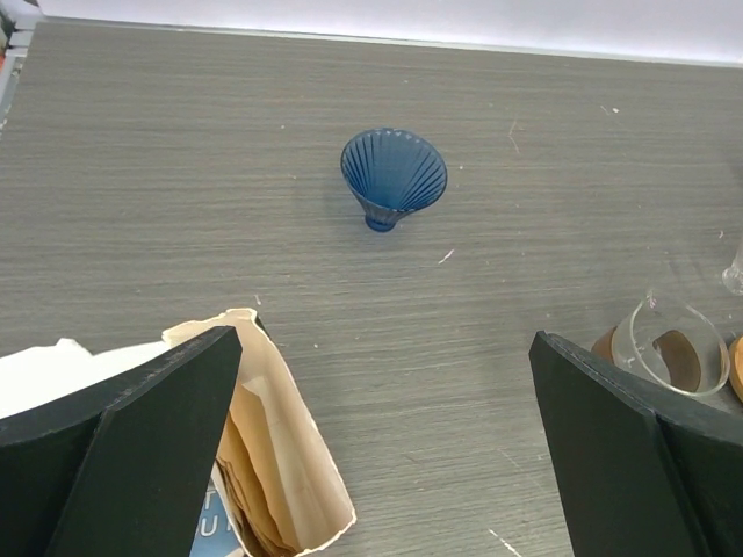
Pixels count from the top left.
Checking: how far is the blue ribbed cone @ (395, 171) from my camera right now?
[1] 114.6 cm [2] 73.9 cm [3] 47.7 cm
3

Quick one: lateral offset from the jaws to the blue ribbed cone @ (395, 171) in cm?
Right 0.8 cm

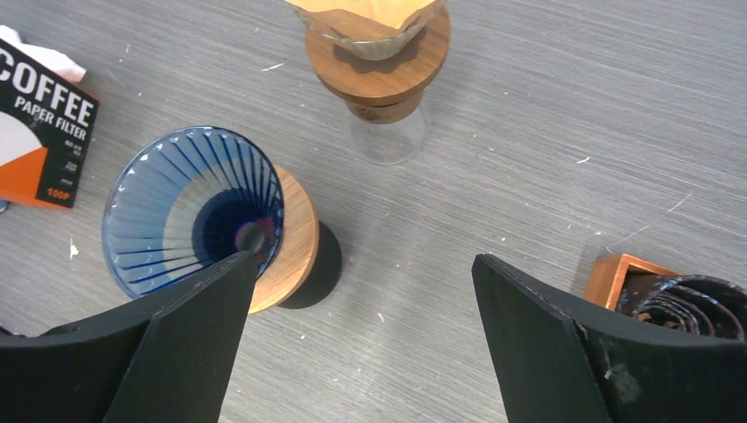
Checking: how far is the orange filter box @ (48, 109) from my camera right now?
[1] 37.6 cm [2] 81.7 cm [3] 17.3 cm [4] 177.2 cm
1

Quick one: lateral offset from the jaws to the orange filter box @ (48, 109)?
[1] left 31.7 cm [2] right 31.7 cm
1

